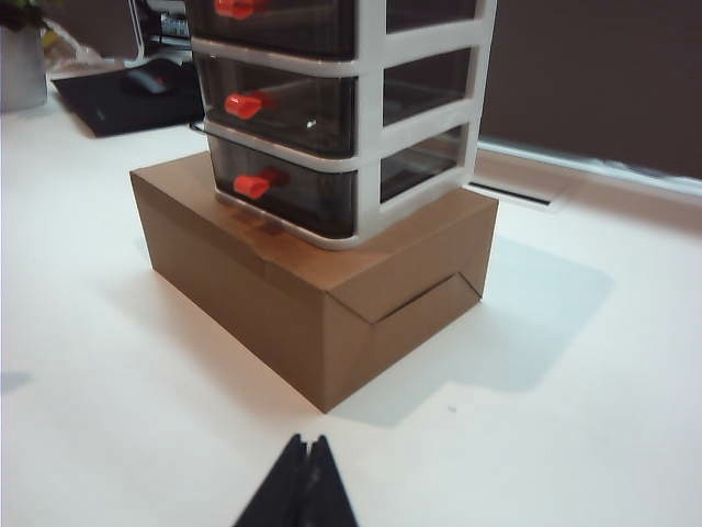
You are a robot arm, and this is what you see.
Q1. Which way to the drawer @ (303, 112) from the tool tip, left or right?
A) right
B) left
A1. B

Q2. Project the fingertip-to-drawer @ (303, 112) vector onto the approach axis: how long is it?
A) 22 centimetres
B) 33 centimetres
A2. A

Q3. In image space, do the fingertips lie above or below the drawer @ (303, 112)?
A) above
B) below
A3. B

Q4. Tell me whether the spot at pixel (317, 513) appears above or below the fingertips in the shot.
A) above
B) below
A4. B

